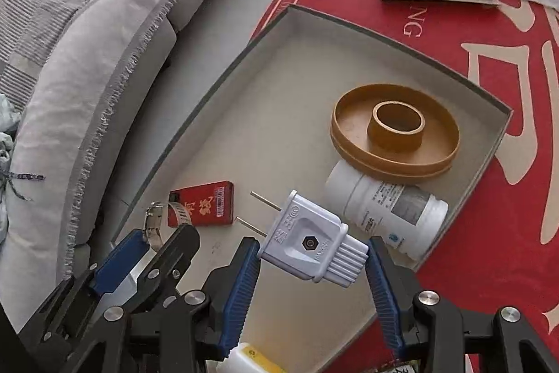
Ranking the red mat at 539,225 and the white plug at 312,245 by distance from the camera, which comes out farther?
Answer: red mat
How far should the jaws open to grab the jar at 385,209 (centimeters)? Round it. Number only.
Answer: 3
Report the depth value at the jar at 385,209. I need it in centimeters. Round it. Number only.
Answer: 15
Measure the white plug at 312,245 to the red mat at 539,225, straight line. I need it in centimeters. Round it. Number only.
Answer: 17
